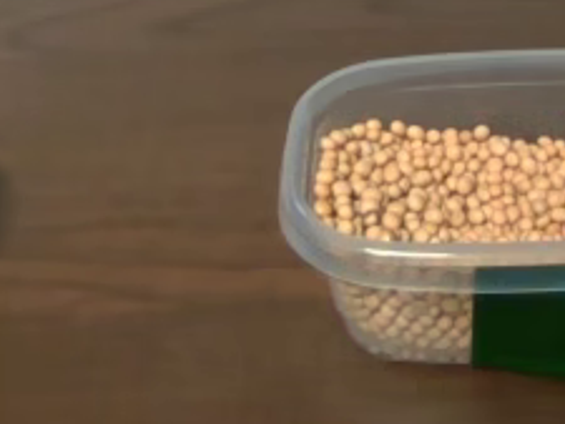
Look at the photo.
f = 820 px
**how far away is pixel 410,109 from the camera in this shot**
325 mm

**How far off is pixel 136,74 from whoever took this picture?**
490 mm

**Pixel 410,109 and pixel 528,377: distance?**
113 mm

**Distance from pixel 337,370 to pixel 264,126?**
166 mm

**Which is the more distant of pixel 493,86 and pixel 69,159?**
pixel 69,159

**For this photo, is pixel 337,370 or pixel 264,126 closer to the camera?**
pixel 337,370

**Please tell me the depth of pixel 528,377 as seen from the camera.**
292 mm

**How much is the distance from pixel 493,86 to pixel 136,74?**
244 mm

